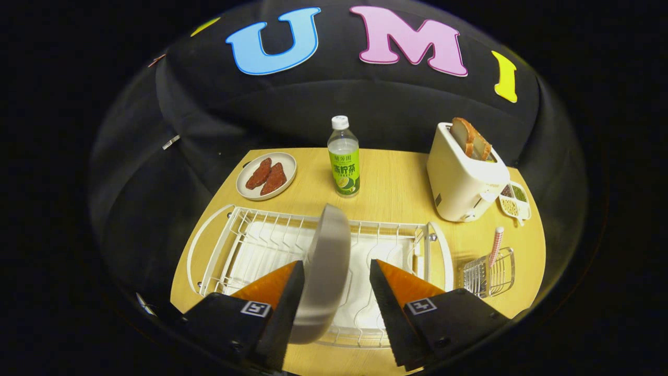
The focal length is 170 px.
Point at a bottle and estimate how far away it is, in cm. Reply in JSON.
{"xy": [344, 142], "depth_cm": 29.8}
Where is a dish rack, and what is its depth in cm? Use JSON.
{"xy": [265, 238], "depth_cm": 35.4}
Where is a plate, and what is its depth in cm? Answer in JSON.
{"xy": [279, 157], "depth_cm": 54.2}
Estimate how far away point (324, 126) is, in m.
0.551
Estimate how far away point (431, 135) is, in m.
0.514
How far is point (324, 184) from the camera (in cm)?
45.7
